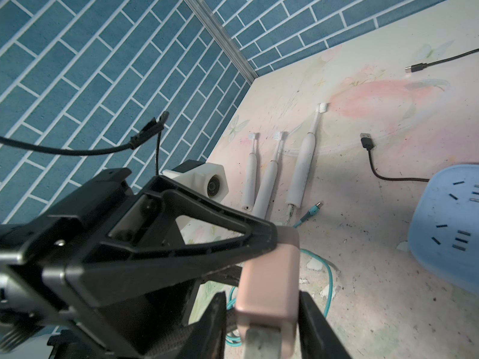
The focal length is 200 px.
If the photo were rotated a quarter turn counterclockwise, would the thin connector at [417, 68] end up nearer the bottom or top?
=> top
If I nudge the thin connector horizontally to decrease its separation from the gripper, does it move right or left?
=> left
